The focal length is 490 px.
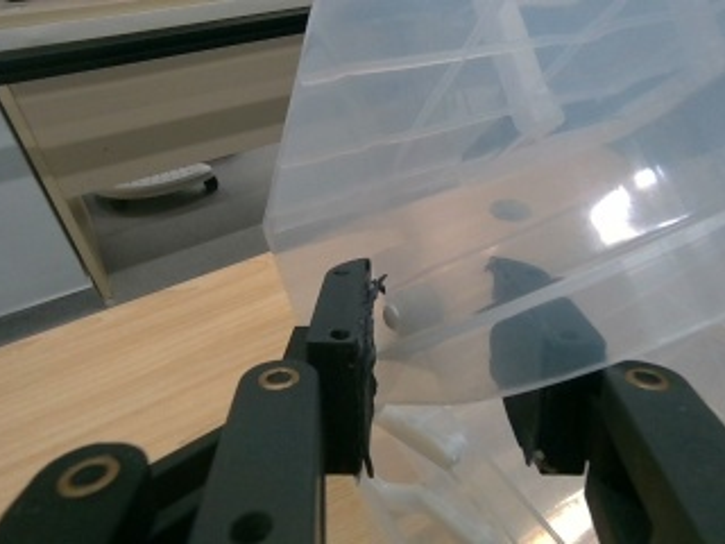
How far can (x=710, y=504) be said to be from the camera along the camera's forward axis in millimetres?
51

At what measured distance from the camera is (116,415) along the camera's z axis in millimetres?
305

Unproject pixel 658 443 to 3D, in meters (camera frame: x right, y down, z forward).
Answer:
(0.037, 0.022, 0.060)

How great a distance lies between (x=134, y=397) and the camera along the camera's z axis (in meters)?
0.312

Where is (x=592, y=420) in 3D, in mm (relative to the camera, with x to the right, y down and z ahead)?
(37, 24, 78)

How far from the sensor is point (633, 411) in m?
0.066

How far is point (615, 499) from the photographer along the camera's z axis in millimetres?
70

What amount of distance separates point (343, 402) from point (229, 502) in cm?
3.1

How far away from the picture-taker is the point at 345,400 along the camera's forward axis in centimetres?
8.2

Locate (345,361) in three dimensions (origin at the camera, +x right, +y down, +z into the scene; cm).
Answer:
(-0.3, 1.5, 8.1)

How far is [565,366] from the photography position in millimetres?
78

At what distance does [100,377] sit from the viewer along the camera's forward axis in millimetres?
322

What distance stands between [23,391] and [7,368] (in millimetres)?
24

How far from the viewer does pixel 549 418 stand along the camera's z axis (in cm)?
8.1
